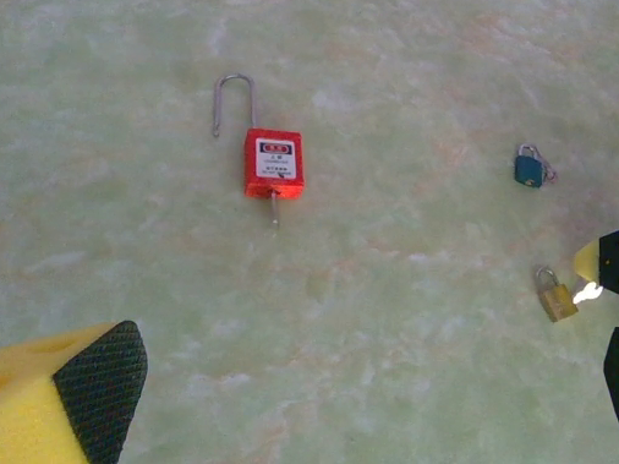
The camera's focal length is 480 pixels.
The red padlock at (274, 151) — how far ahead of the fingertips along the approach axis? 9.1 inches.
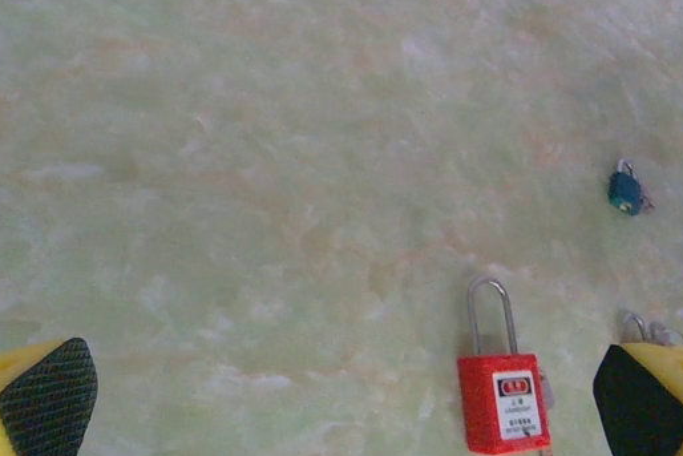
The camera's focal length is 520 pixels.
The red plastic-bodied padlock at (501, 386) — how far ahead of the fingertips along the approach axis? 4.2 inches.
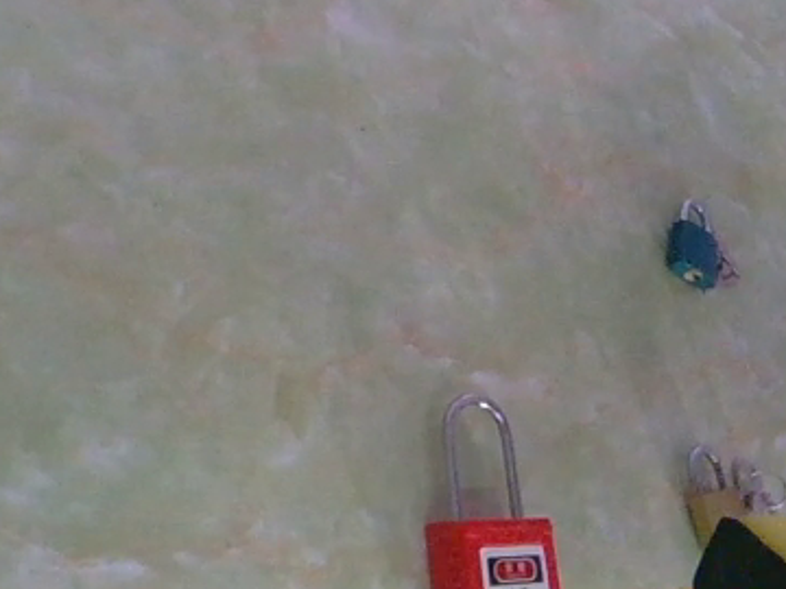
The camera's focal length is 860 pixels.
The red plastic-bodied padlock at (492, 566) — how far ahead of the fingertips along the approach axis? 4.5 inches.
